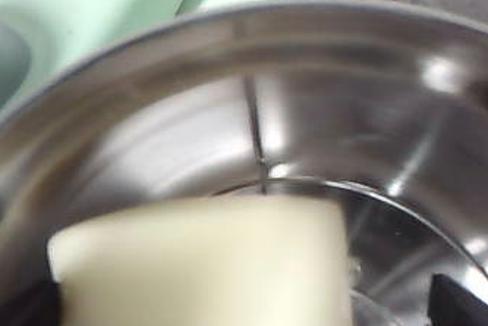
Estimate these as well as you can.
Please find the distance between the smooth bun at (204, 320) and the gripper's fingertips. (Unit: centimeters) 1.1 cm
